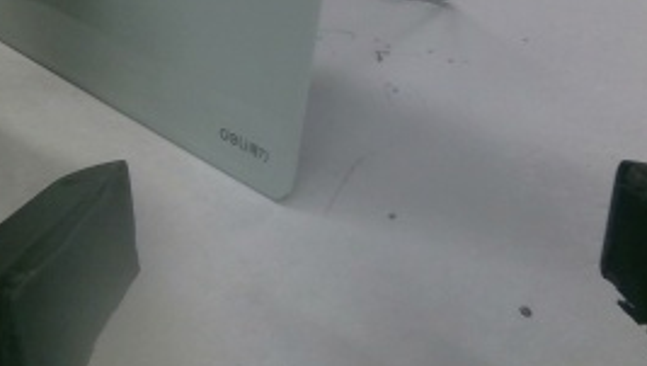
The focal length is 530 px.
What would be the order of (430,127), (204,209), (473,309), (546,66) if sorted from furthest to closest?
1. (546,66)
2. (430,127)
3. (204,209)
4. (473,309)

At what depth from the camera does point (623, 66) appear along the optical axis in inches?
8.18

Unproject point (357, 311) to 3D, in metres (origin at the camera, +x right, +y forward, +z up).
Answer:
(0.009, 0.142, -0.034)

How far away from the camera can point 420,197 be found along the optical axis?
0.169 metres

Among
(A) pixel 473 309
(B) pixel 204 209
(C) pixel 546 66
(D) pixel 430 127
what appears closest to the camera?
(A) pixel 473 309

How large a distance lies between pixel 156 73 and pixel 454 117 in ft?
0.361

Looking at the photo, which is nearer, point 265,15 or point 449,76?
point 265,15

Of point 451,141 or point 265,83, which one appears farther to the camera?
point 451,141

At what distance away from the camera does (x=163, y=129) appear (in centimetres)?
19.5

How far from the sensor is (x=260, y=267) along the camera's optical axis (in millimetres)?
154

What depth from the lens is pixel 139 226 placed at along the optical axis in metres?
0.167

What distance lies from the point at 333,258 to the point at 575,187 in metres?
0.081

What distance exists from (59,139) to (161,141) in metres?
0.041

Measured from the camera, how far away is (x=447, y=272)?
0.489 feet

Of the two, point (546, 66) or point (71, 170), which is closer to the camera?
point (71, 170)

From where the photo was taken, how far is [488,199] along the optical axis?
16.6cm

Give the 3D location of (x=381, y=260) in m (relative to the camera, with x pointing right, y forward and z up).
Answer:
(0.017, 0.153, -0.022)

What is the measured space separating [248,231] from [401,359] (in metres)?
0.060

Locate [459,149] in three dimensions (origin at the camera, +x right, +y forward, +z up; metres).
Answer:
(0.047, 0.182, 0.012)

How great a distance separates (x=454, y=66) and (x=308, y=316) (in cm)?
12.5

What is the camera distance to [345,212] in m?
0.166

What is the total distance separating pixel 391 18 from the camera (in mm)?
245

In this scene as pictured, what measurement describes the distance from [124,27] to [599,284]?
17.6 cm
